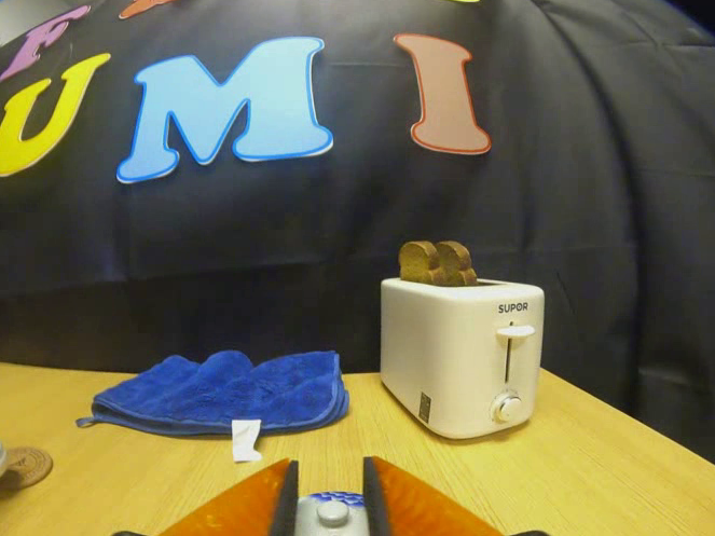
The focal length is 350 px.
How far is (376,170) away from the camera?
0.515m

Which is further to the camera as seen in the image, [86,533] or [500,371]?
[500,371]

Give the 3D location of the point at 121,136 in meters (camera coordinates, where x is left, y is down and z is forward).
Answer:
(0.397, -0.284, 0.456)

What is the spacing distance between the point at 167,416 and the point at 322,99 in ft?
1.834

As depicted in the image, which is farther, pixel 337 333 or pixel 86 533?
pixel 337 333

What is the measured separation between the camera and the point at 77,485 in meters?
0.160

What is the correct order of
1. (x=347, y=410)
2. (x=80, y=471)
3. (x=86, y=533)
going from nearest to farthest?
1. (x=86, y=533)
2. (x=80, y=471)
3. (x=347, y=410)

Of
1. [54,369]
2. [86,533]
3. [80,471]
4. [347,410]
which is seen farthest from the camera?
[54,369]

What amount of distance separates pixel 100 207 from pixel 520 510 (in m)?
0.699

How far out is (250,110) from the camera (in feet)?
1.607

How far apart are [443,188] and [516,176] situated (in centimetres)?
14.9

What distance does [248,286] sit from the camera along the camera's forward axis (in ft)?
1.617

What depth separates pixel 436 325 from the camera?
307 millimetres

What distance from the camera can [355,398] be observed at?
415 millimetres

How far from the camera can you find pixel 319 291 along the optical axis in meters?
0.507

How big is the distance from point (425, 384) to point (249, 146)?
0.452 m

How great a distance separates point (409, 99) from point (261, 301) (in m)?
0.455

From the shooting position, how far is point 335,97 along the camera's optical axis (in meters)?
0.508

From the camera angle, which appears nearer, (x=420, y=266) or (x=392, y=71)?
(x=420, y=266)

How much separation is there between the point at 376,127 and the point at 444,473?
53.4 centimetres

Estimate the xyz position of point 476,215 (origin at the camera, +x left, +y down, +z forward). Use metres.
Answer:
(-0.195, -0.103, 0.539)

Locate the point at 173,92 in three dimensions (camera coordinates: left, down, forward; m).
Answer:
(0.310, -0.374, 0.472)

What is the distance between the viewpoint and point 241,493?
94 millimetres
